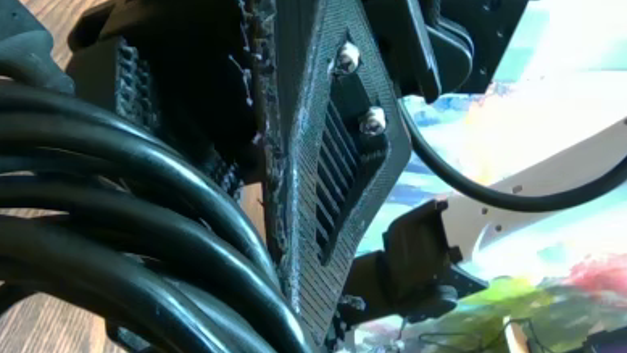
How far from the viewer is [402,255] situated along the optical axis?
17.58 inches

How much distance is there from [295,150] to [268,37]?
24 millimetres

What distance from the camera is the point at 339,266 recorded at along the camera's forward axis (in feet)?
0.39

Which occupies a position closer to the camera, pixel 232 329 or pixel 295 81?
pixel 232 329

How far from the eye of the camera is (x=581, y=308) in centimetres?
177.7

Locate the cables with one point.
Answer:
[18,215]

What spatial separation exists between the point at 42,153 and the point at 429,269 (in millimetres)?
398

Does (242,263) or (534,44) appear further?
(534,44)

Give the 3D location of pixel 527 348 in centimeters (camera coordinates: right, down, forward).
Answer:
(70.8, 57.1, 174.8)

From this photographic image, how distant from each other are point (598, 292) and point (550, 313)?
0.550ft

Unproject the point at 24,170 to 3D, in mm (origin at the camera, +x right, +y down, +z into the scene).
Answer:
(-35, -1, 63)

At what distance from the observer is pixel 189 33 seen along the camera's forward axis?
12.8 centimetres

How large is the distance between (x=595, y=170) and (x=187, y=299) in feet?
1.20

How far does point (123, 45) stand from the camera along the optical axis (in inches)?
4.98

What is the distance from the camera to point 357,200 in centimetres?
12.5

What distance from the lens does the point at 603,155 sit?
36.3cm

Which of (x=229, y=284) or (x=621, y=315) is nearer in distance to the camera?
(x=229, y=284)

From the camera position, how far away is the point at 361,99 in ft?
0.42
